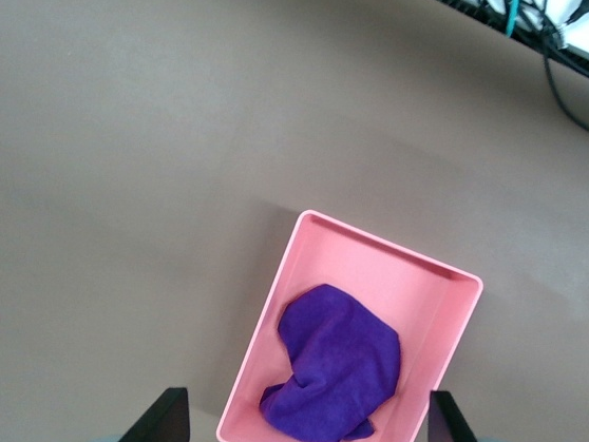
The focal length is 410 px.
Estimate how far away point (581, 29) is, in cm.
56.3
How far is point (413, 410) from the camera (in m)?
0.54
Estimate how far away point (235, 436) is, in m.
0.54
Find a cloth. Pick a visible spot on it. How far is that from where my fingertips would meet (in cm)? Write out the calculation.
Where the fingertips would meet: pixel (313, 399), depth ≈ 16.4 cm
Cloth: pixel (337, 366), depth ≈ 57.3 cm
Forward = object depth − fingertip depth = 57.3 − 16.4 = 40.9 cm
Right of the fingertips ≈ 0.6 cm
Down from the fingertips ≈ 10.3 cm
Distance = √(forward² + right² + down²) = √(40.9² + 0.6² + 10.3²) = 42.2 cm
